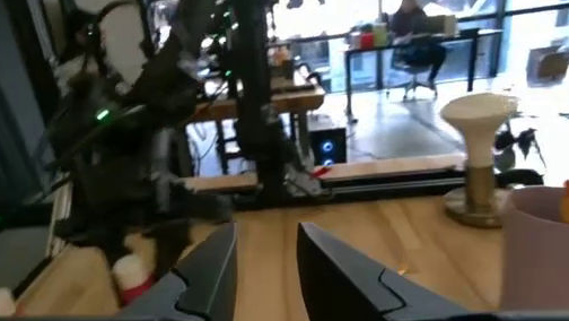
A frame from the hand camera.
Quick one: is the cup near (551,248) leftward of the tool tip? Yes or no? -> no
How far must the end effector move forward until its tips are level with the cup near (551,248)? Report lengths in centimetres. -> Around 16.8 centimetres forward.
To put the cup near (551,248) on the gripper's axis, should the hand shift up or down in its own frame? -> It's down.
